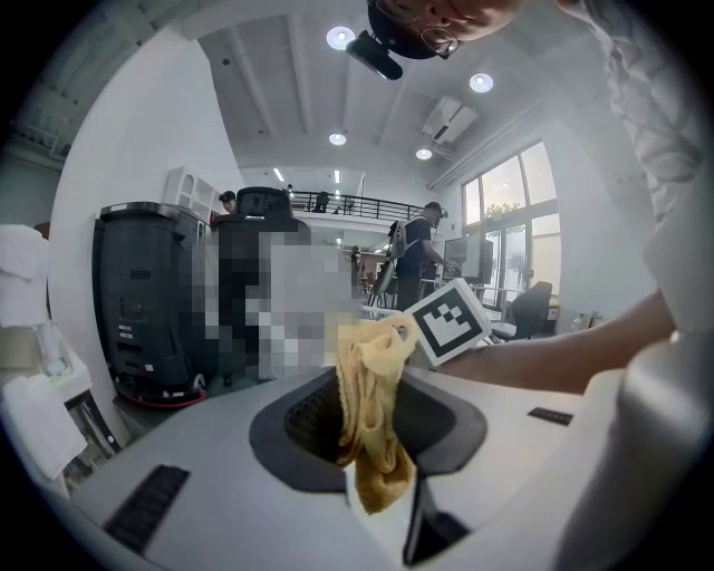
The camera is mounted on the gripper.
As the crow flies, the yellow cloth at (374, 414) to point (341, 166) is 6.7 meters.
In camera coordinates, point (375, 139) has a depth of 4.9 meters.
From where the picture was taken, point (365, 158) is about 5.2 meters away.
Measured from the camera, point (355, 236) is 5.9 meters away.
Of the yellow cloth at (374, 414) and point (351, 212), the one with the larger depth is point (351, 212).
The depth at point (437, 163) is 5.2 meters.
In this image, the depth of point (292, 142) is roughly 4.6 meters.
